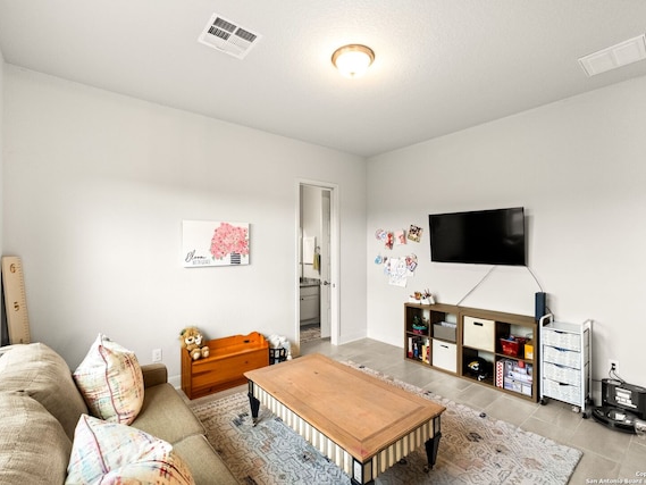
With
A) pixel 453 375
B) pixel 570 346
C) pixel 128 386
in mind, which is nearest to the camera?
pixel 128 386

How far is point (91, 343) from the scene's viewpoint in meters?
2.71

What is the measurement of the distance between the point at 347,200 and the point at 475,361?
2612 millimetres

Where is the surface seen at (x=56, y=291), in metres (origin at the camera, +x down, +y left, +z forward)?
(0.40, 2.16, 2.55)

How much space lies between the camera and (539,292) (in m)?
3.09

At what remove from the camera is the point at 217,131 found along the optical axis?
11.2ft

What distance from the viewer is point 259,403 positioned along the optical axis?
2470mm

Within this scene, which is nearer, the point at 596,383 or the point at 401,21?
the point at 401,21

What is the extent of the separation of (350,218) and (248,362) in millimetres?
2462

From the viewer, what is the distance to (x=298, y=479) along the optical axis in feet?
6.29

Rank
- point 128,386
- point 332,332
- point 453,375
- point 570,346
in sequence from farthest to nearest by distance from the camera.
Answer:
point 332,332 → point 453,375 → point 570,346 → point 128,386

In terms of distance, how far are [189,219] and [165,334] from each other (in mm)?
1148

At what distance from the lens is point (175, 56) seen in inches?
90.3

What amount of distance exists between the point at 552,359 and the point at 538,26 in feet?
8.44

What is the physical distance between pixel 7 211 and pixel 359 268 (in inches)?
152

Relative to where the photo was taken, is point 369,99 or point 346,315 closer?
point 369,99

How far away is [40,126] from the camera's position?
2.51m

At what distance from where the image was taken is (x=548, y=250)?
3.10 m

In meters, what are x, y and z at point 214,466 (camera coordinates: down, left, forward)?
(1.03, 0.50, 1.45)

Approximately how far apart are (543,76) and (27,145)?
163 inches

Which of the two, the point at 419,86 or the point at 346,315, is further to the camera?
the point at 346,315

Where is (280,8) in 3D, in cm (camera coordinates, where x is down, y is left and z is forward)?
(-136, 25, 184)

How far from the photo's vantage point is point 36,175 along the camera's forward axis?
2.49 metres
